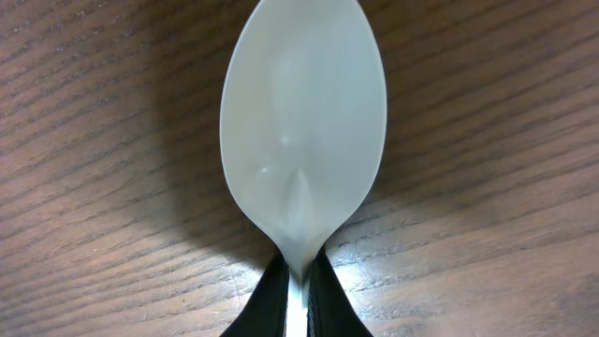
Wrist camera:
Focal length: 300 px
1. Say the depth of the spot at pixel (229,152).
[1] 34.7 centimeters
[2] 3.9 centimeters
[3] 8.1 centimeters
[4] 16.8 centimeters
3
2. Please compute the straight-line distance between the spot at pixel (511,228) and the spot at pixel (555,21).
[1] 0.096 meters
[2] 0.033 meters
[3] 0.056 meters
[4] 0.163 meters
3
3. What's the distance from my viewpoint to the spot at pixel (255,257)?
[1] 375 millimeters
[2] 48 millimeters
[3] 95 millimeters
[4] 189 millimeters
3
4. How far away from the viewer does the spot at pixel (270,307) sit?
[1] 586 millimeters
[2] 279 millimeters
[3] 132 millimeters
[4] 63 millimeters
4
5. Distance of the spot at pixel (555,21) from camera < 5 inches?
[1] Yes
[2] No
1
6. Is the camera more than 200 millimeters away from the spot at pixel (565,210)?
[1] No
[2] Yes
1
